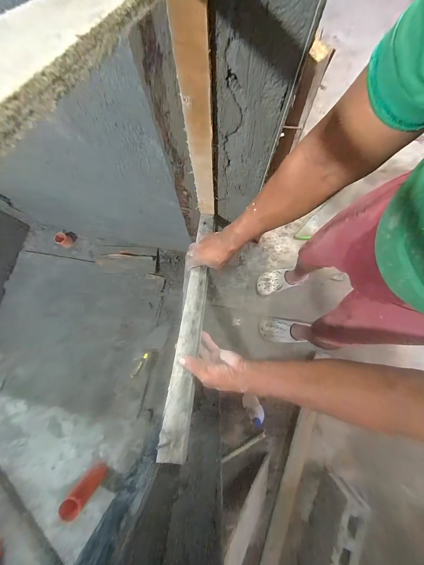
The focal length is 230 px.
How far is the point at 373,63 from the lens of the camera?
20.2 cm

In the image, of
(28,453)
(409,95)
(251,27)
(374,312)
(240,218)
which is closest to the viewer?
(409,95)

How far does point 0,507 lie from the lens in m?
1.054

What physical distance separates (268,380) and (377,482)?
154.3 centimetres

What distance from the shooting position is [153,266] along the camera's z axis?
1.273m

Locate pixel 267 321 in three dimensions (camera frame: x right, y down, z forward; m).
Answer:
(0.288, 0.202, 1.181)

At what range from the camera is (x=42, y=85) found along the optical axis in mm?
69

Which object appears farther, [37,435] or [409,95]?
[37,435]

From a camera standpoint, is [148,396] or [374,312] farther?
[148,396]

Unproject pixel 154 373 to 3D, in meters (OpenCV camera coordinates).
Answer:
(-0.300, 0.471, 1.176)

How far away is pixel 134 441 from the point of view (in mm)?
1149

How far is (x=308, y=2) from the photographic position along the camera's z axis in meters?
0.221

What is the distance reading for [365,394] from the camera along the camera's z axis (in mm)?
319

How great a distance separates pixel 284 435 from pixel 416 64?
4.684 feet

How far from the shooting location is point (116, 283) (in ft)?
4.071

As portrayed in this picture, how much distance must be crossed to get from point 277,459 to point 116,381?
3.038ft

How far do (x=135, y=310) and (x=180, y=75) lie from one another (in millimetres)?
1096

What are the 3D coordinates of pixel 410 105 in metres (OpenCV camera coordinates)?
(0.168, -0.150, 0.192)

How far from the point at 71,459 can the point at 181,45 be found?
1591mm

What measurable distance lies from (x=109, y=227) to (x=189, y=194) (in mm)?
550

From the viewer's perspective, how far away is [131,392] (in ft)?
3.901

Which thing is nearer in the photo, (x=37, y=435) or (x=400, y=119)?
(x=400, y=119)

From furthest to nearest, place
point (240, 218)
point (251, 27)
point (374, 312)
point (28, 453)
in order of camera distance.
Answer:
point (28, 453)
point (374, 312)
point (240, 218)
point (251, 27)
